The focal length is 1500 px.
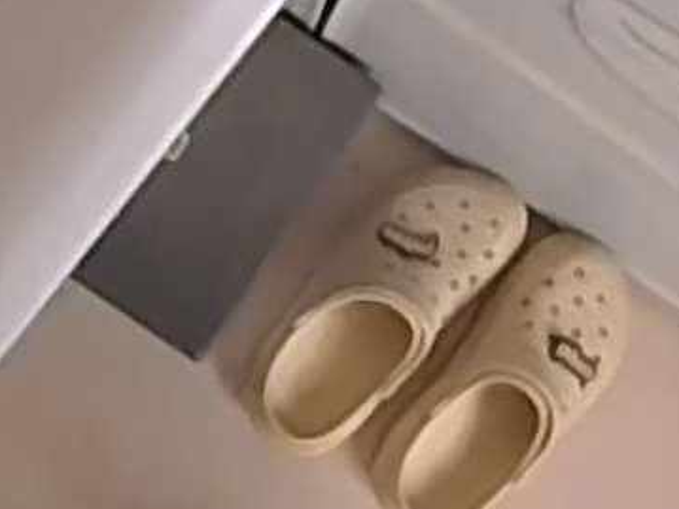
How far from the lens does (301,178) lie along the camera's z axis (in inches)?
40.17

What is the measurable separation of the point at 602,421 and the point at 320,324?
0.792 feet

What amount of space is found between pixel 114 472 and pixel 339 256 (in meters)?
0.240

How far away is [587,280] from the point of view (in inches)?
43.28

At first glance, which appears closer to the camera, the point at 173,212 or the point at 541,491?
the point at 173,212

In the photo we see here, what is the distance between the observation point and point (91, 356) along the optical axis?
3.698 feet

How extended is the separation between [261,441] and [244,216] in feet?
0.692

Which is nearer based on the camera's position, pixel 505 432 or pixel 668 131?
pixel 668 131

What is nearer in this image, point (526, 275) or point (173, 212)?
point (173, 212)

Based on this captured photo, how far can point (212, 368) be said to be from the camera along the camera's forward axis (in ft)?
3.694

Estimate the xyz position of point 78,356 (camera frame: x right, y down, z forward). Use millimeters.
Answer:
(-198, 77, 1125)

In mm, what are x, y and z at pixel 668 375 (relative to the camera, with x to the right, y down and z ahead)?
(248, 92, 1155)

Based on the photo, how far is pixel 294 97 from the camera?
3.270ft

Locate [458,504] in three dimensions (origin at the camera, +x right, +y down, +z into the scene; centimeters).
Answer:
(8.7, 18.3, 109.9)

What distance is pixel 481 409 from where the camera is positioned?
3.571 ft

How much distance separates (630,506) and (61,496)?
437 mm

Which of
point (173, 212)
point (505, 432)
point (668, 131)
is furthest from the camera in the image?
point (505, 432)

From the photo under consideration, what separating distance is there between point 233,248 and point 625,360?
1.082 ft

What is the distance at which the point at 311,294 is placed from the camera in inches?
43.80

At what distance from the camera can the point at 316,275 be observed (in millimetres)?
1119

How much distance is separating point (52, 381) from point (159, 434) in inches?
3.61

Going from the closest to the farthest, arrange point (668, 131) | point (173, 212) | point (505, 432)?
point (668, 131), point (173, 212), point (505, 432)

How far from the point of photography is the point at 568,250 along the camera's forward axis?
1.113 meters
